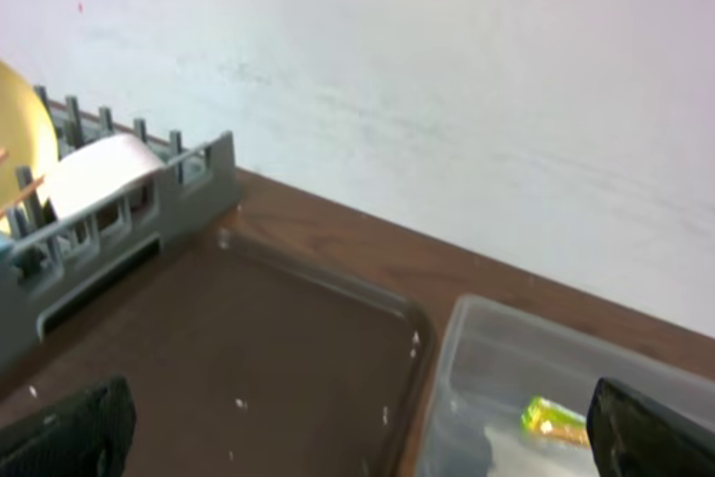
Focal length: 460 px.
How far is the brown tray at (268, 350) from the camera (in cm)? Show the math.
True size ≈ 30.5 cm
Opposite edges: (56, 330), (401, 442)
Size in pixels = √((401 − 56)² + (442 − 330)²) = 363 px
Distance from the camera = focal length × true size ÷ size in pixels = 460 × 30.5 ÷ 363 = 38.7 cm
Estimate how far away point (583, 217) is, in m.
0.543
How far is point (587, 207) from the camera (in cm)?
53.6
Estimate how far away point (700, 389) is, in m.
0.359
